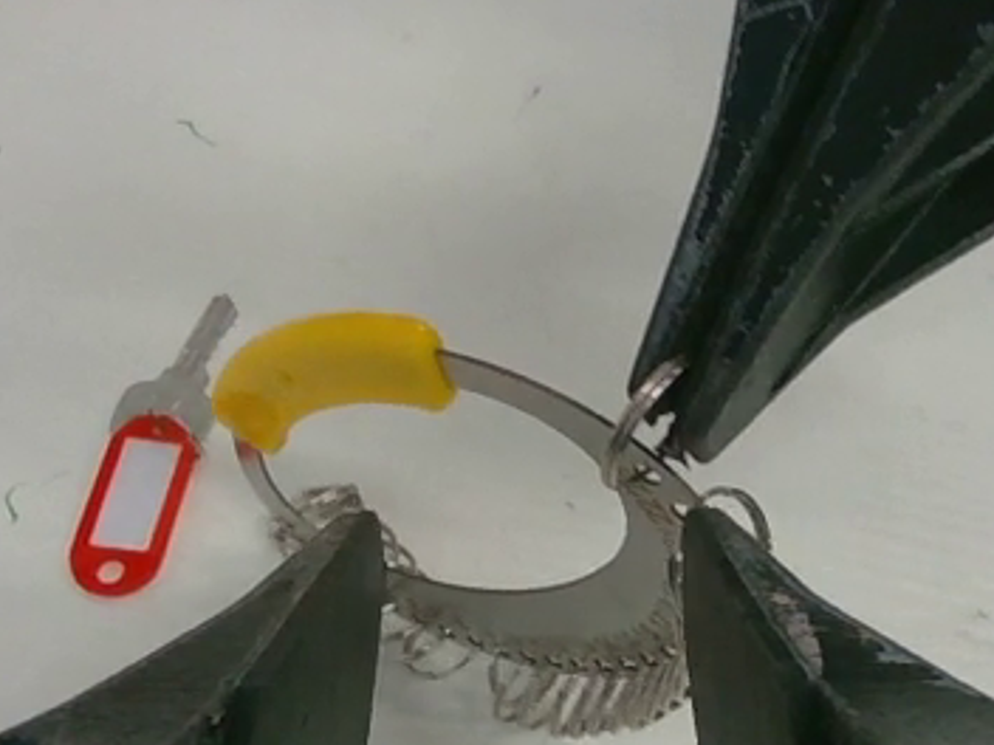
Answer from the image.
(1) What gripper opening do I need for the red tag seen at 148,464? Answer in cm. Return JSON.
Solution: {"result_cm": 2.1}
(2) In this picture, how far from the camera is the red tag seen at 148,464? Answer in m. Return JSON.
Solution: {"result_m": 0.274}
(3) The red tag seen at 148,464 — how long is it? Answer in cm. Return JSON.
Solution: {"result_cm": 4.9}
